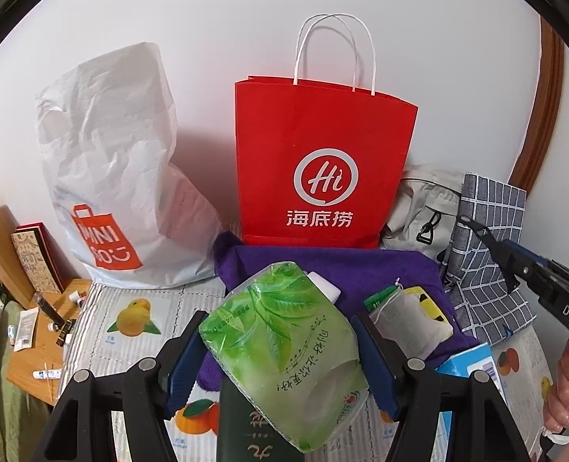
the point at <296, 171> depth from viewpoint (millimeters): 300
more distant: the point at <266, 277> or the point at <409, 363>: point at <266, 277>
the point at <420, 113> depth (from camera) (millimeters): 365
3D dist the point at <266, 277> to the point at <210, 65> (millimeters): 346
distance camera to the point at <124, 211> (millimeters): 209
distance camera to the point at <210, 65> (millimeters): 294
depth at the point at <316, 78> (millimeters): 327
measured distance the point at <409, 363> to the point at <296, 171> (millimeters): 262
